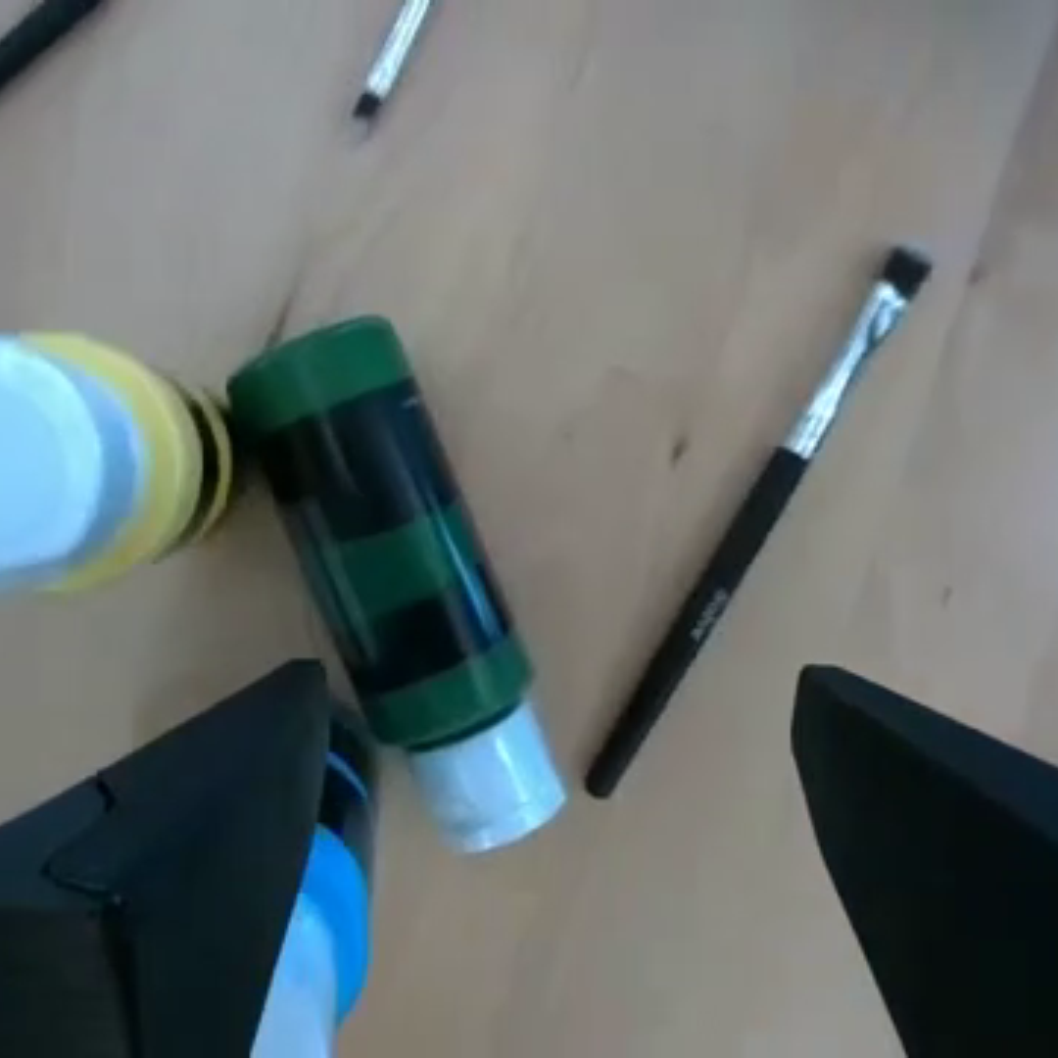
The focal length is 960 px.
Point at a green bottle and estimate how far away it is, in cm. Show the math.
Position in the image: (395, 559)
Edge pixels: (300, 338), (513, 839)
Span in pixels = √((513 − 300)² + (839 − 338)²) = 544 px
Physical span ≈ 9.9 cm
Depth = focal length × physical span / span in pixels = 960 × 9.9 / 544 = 17.5 cm
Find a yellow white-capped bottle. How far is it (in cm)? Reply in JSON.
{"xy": [7, 474], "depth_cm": 9.6}
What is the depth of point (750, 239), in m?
0.200
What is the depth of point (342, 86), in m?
0.190
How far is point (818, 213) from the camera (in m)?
0.201
